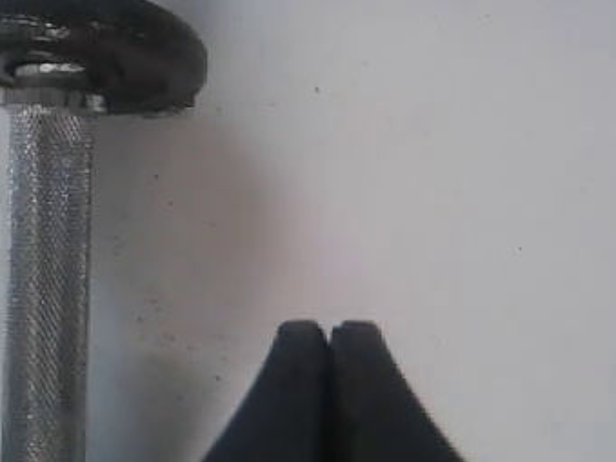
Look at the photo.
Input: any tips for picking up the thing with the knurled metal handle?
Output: Grip it firmly around the textured handle and lift slowly, since it's likely heavy.
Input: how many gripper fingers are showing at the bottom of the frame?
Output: two
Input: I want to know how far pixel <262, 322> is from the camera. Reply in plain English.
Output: Roughly 321mm.
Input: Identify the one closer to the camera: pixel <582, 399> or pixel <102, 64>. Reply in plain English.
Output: Pixel <102, 64> sits closer.
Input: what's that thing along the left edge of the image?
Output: It looks like a dumbbell with a knurled metal handle and a dark weight on the end.
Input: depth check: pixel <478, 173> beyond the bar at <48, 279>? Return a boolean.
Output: True
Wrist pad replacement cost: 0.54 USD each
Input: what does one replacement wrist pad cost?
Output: One replacement wrist pad costs 0.54 USD.
